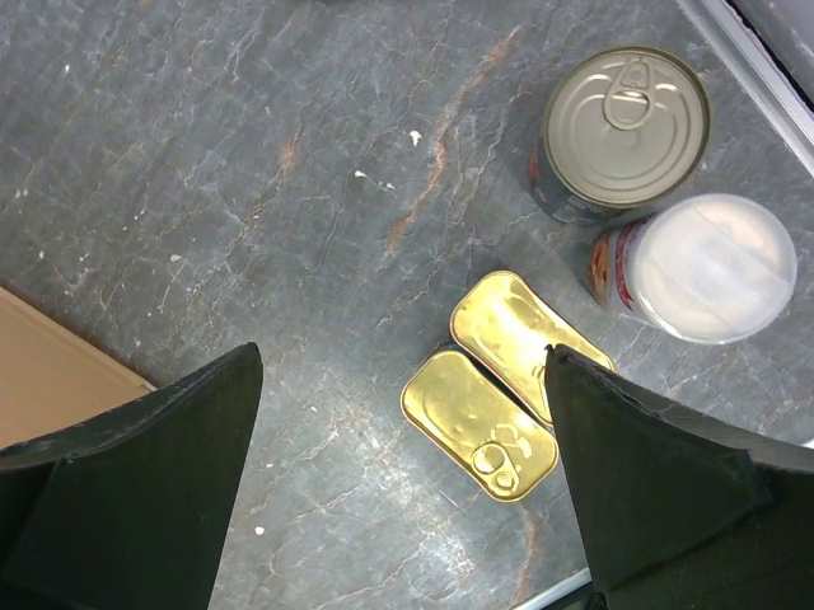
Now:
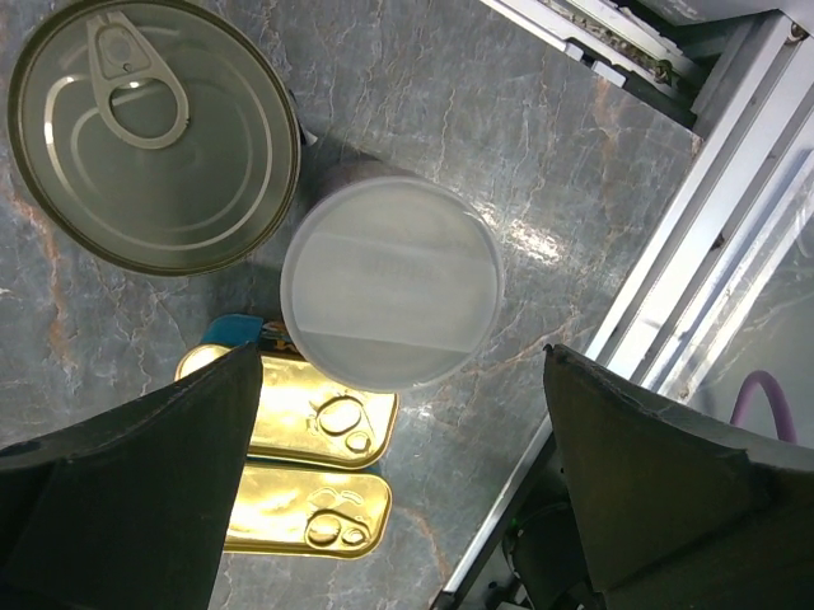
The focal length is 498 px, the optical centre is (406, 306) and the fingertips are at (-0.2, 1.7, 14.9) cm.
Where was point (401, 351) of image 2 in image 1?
[694, 306]
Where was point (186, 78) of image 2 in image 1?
[659, 102]
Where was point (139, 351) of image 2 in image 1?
[435, 268]
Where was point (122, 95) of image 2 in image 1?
[620, 95]
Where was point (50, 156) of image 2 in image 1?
[563, 108]
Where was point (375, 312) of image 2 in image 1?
[694, 273]
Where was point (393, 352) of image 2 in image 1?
[689, 304]
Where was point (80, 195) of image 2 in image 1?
[563, 134]
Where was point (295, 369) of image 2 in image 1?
[553, 324]
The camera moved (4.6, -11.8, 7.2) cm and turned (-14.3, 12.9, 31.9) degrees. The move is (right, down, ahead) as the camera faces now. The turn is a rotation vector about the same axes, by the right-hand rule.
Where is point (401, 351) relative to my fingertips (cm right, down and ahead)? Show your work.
Match in image 1: (694, 306)
Lens distortion: small
Without the rotation = (694, 306) rotated by (14.3, -12.9, -31.9) degrees = (503, 70)
Disparity in y = 70 − 351 = -281 px
Pixels from centre = 70 − 306 = -236 px
Depth = (focal length × move down − pixels from centre × move ahead) ÷ disparity = (498 × (-11.8) − (-236) × 7.2) ÷ (-281) = (-5876.4 − (-1699.2)) ÷ (-281) = -4177.2 ÷ (-281) = 14.9 cm
Right of the camera = (x − centre x) × depth ÷ focal length = (401 − 406) × 14.9 ÷ 498 = -0.1 cm
Down from the camera = (y − centre y) × depth ÷ focal length = (351 − 306) × 14.9 ÷ 498 = 1.3 cm
Offset = (right, down, depth) − fingertips = (-0.1, 1.3, 14.9) − (-0.2, 1.7, 14.9) = (0.1, -0.4, 0.0) cm
Between the fingers? yes
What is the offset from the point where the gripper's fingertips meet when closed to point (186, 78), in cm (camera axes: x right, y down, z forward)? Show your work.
Match in image 1: (659, 102)
Lens distortion: small
Without the rotation = (659, 102) rotated by (14.3, -12.9, -31.9) degrees = (374, -129)
Disparity in y = -129 − 78 = -207 px
Pixels from centre = -129 − 306 = -435 px
Depth = (focal length × move down − pixels from centre × move ahead) ÷ disparity = (498 × (-11.8) − (-435) × 7.2) ÷ (-207) = (-5876.4 − (-3132)) ÷ (-207) = -2744.4 ÷ (-207) = 13.3 cm
Right of the camera ≈ -6.0 cm
Down from the camera ≈ -6.2 cm
Offset = (right, down, depth) − fingertips = (-6.0, -6.2, 13.3) − (-0.2, 1.7, 14.9) = (-5.8, -7.9, -1.6) cm
Between the fingers? no
